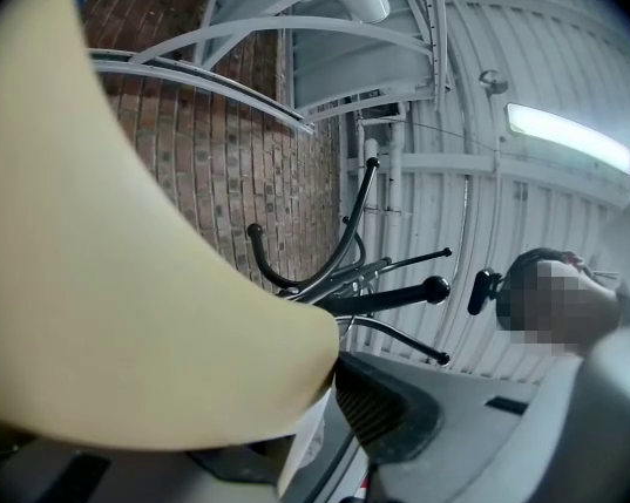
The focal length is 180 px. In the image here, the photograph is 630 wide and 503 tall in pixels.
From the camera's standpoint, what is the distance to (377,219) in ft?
4.336

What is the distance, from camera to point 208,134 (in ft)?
1.635

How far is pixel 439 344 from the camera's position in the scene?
1494 millimetres

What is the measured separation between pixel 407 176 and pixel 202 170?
5.158 ft

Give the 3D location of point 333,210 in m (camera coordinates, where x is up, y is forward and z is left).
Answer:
(0.317, 1.349, -0.144)

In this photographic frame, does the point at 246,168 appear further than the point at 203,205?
Yes

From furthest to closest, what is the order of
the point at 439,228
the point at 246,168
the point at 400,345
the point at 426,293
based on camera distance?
the point at 400,345
the point at 439,228
the point at 246,168
the point at 426,293

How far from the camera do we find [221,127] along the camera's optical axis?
53.2 cm

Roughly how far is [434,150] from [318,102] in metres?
1.221

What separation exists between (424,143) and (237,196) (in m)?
1.598

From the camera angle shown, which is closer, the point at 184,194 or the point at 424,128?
the point at 184,194

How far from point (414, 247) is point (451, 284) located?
0.485 m

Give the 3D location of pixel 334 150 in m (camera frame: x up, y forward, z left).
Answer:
(0.779, 1.277, -0.156)

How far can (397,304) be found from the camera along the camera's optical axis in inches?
5.08

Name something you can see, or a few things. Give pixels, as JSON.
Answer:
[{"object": "hanger", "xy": [107, 257]}]

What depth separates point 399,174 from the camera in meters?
1.117

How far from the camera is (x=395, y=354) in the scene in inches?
69.82

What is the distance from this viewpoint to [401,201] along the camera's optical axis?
1.516m
